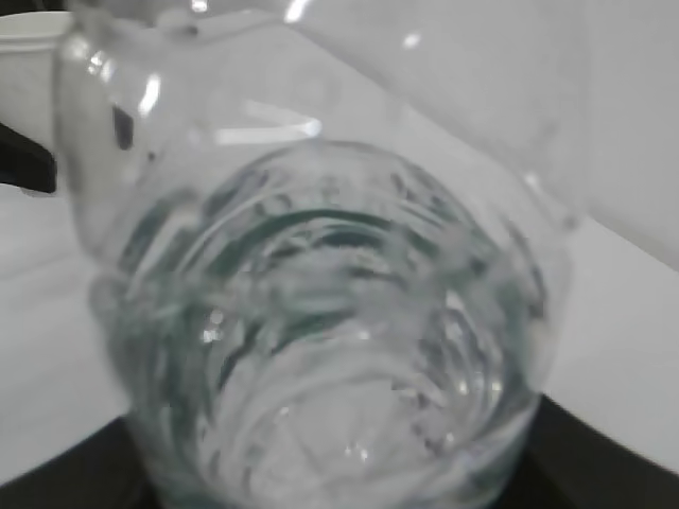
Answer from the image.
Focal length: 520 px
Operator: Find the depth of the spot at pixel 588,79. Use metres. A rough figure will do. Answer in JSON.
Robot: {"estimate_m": 0.42}
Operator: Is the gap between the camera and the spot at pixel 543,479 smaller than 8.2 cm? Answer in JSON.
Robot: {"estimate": true}
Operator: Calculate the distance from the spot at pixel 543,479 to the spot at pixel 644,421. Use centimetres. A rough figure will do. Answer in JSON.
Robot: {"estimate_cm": 33}
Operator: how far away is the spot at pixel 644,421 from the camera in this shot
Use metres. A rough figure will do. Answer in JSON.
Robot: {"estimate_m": 0.33}
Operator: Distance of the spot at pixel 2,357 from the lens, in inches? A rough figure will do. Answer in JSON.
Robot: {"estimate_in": 14}
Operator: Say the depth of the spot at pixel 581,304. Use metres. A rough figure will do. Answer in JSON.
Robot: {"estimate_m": 0.41}
